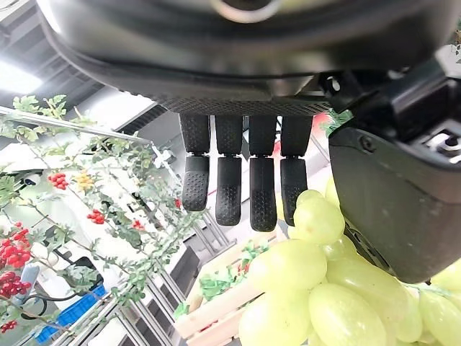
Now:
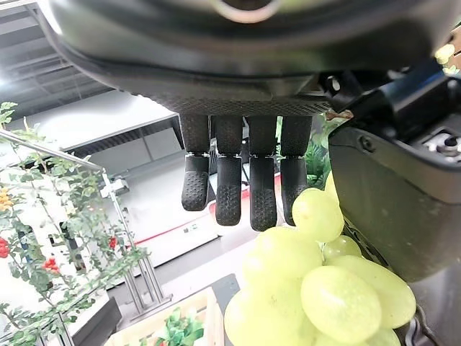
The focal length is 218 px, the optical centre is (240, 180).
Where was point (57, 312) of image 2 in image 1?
[154, 258]
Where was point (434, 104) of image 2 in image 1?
on the gripper
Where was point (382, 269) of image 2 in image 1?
moved
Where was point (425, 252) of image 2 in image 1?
on the gripper
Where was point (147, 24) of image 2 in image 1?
on the gripper
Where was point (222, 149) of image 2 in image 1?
on the gripper
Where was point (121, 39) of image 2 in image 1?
on the gripper
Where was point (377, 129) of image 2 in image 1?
on the gripper
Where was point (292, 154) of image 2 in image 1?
on the gripper
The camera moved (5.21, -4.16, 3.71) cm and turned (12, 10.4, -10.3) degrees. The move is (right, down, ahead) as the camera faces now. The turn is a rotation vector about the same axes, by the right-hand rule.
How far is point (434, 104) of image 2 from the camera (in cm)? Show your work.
Same point in image 1: it moves with the camera, so can't triangulate
Estimated depth ≈ 5.4 cm
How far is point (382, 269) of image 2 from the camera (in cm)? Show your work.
Same point in image 1: it moved, so can't triangulate
Estimated depth ≈ 8.2 cm
